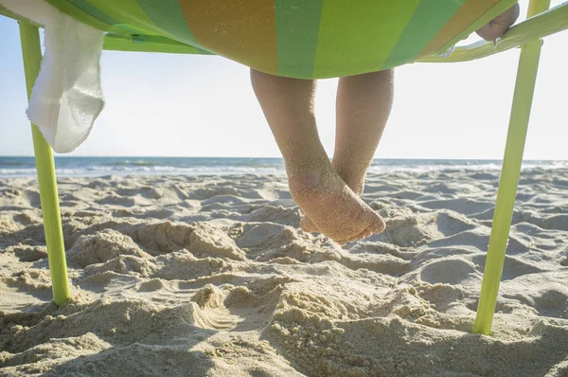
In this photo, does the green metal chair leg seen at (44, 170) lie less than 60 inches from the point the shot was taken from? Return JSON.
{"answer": true}
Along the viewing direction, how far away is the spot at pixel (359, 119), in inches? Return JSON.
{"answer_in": 30.3}
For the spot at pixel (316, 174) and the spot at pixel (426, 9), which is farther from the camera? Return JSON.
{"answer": "spot at pixel (316, 174)"}
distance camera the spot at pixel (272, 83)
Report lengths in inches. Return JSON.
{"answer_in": 27.6}
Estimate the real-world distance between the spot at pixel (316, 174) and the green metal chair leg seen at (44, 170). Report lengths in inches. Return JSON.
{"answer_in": 14.0}
